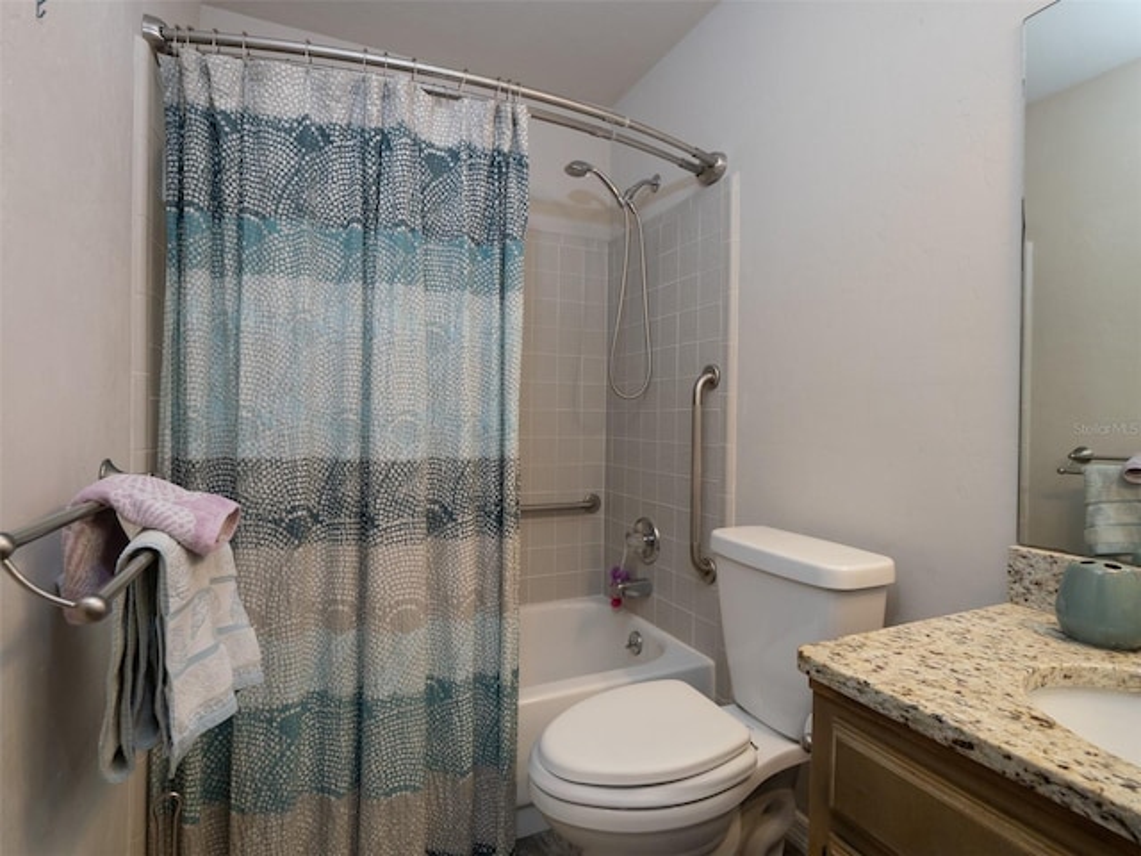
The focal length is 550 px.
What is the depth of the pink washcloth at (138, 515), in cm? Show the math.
Edges: (62, 559), (240, 506)
Real span ≈ 25.5 cm
Span in the image = √((240 - 62)² + (559 - 506)²) = 186 px
Depth = focal length × real span / span in the image = 550 × 25.5 / 186 = 75.4 cm
